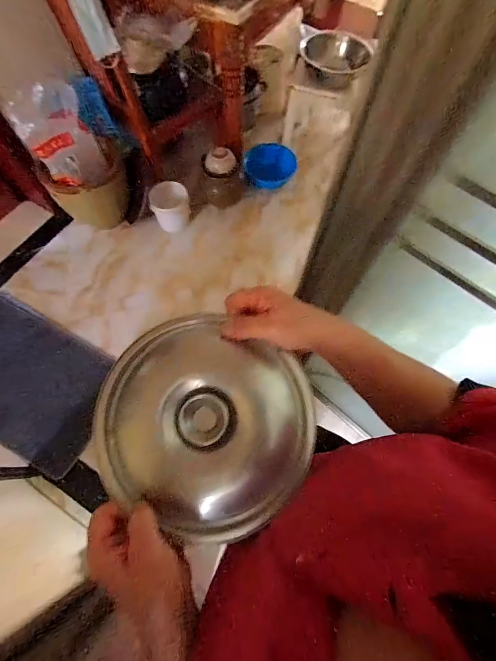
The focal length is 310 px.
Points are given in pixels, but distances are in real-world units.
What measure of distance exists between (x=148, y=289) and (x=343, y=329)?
62.31 inches

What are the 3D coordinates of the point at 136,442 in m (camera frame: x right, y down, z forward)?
(-0.112, 0.112, 0.306)

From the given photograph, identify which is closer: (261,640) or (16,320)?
(261,640)

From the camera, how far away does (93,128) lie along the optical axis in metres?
1.407

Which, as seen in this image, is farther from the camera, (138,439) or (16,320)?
(16,320)

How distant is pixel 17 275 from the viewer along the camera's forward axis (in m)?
1.560

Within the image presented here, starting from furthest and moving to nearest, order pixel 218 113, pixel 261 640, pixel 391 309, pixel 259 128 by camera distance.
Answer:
pixel 259 128
pixel 218 113
pixel 391 309
pixel 261 640

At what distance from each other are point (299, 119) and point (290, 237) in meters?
0.755

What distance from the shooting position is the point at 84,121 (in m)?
1.379

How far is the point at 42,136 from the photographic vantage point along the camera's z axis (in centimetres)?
134.9

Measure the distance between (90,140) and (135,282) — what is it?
69.3 cm

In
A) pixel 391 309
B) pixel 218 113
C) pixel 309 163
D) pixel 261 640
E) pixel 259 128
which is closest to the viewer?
pixel 261 640

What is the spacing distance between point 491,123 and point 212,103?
1.330 meters

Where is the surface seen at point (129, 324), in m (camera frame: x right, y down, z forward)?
(-0.664, -0.032, 1.713)

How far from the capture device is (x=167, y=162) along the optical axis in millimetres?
1574

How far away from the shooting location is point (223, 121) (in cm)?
155.6

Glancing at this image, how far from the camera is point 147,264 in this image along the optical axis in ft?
5.686

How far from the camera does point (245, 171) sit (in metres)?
1.768

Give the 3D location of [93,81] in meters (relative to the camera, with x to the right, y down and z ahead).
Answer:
(-0.690, -1.110, 1.361)

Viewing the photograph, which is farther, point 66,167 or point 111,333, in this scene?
point 111,333

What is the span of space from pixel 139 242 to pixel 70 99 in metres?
0.657

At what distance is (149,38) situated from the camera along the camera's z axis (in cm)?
121.3

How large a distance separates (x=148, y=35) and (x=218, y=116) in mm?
420
